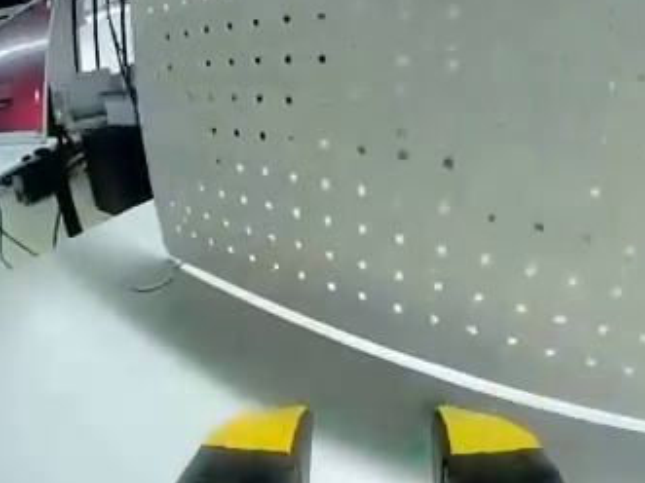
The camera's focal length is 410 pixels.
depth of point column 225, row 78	0.268 m
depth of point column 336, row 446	0.226 m
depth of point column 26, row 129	0.529 m
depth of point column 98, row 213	2.508 m
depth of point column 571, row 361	0.204 m
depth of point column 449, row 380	0.263 m
